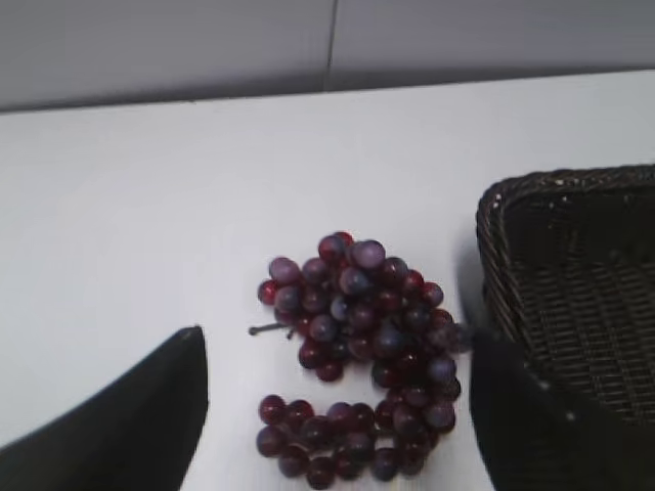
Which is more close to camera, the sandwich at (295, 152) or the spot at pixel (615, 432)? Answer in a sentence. This photo doesn't show any sandwich.
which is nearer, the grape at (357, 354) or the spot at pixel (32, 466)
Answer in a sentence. Pretty sure it's the spot at pixel (32, 466).
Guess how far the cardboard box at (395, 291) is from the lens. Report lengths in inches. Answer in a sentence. I can't tell, because I don't see any cardboard box.
